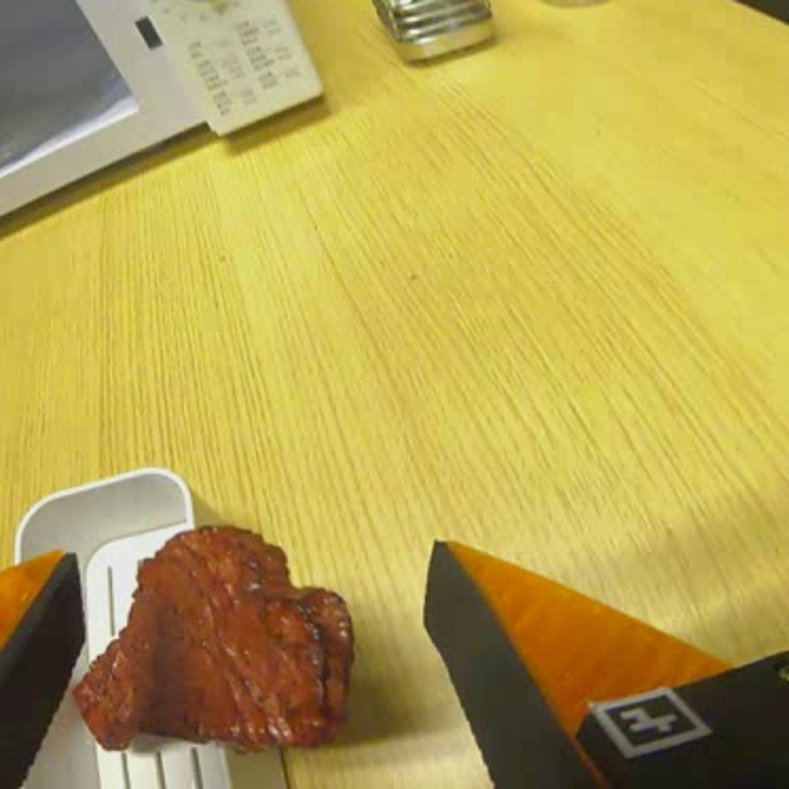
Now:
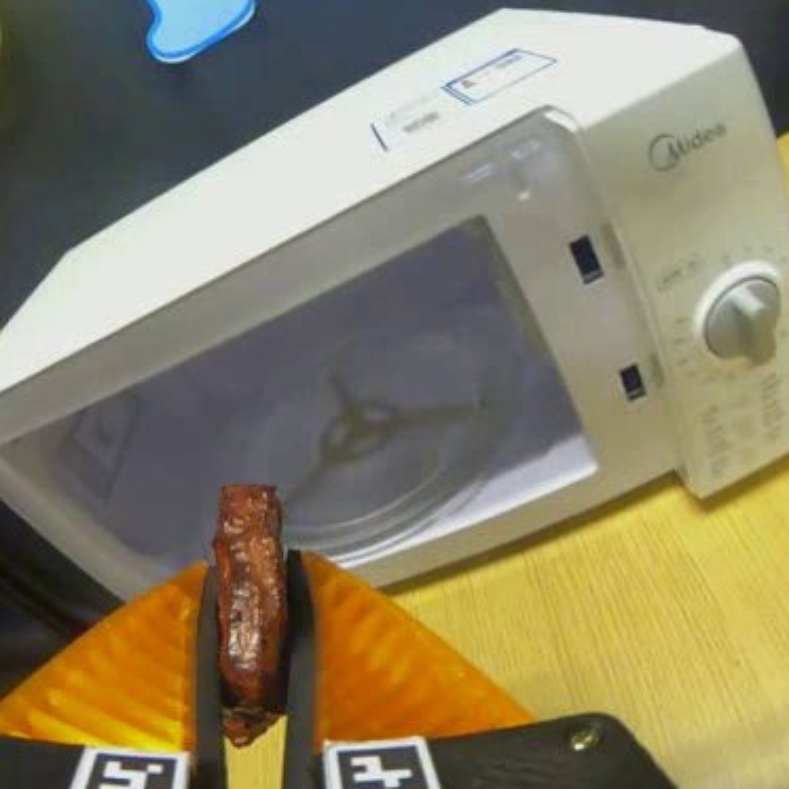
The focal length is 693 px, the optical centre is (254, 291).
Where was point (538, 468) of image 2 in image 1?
[104, 116]
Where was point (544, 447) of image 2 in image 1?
[108, 109]
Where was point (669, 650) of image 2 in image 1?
[173, 241]
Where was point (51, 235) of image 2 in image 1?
out of view
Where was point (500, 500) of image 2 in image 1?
[71, 145]
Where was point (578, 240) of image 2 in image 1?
out of view
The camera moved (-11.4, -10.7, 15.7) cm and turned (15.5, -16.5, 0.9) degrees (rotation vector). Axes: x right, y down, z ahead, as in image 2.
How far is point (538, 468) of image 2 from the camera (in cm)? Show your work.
Same point in image 1: (104, 116)
Lens distortion: too large to triangulate
Depth: about 32.0 cm
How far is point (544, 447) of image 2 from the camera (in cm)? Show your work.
Same point in image 1: (108, 109)
Lens distortion: too large to triangulate
Depth: about 32.7 cm
